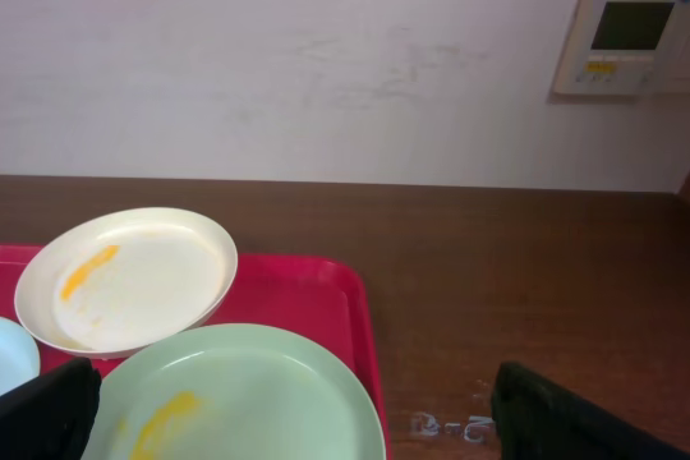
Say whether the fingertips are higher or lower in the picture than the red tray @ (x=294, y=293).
Lower.
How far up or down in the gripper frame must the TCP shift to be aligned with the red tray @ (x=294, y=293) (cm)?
Down 14.8 cm.
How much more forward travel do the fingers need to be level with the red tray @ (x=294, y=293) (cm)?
26.0 cm.
